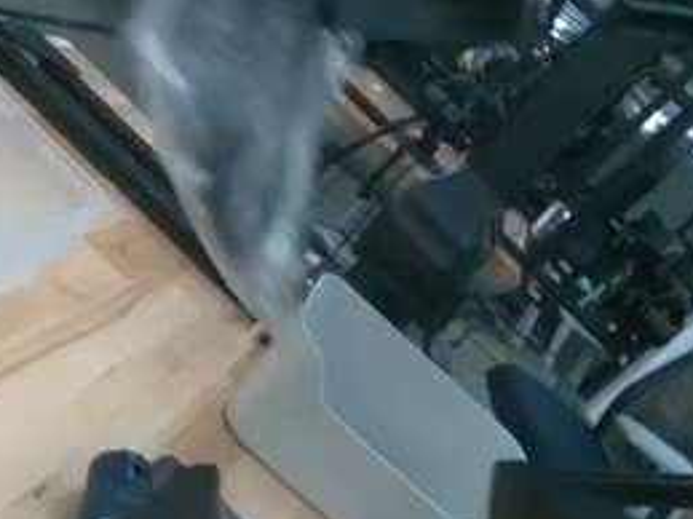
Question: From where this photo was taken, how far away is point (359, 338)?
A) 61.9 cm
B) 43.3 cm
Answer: A

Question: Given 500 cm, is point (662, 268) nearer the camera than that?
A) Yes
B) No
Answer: A

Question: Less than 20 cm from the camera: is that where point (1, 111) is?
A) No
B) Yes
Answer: A

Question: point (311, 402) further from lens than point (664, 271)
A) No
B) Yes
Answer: A

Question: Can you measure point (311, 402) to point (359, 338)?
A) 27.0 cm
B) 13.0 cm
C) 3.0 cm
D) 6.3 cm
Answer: B

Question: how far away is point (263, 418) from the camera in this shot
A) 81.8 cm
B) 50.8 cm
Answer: B

